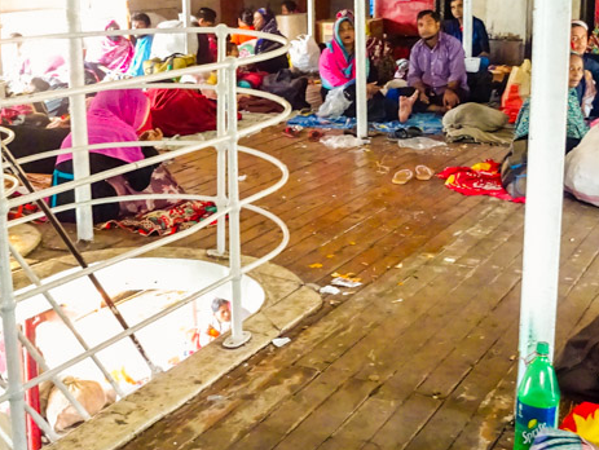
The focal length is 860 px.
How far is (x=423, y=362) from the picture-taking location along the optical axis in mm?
3727

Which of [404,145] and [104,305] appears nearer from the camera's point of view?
[104,305]

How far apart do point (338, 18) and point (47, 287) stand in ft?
21.4

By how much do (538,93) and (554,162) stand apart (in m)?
0.24

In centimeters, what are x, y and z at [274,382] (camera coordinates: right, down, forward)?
(-10, 64, 357)

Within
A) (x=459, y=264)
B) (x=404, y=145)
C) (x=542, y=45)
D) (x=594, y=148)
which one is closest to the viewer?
(x=542, y=45)

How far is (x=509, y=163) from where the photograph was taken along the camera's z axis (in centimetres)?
622

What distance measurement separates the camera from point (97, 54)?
39.7 feet

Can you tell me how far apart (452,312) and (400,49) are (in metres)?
7.56

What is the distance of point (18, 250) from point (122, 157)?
1208mm

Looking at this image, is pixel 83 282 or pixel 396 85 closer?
pixel 83 282

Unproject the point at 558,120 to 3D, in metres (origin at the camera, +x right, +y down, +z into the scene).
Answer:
(0.87, -0.35, 2.87)

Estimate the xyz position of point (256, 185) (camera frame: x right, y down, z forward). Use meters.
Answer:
(-0.32, -0.30, 6.49)

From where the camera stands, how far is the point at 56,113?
9.38 meters

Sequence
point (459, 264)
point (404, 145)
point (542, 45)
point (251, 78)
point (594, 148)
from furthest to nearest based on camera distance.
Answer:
point (251, 78)
point (404, 145)
point (594, 148)
point (459, 264)
point (542, 45)

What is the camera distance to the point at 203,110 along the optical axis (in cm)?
793

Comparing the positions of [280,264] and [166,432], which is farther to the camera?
[280,264]

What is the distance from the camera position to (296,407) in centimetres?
338

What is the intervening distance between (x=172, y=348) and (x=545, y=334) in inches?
197

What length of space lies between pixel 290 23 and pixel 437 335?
32.4ft

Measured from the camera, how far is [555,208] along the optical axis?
9.72 feet

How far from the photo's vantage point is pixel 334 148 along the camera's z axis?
300 inches

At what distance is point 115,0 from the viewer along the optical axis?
13.2 metres
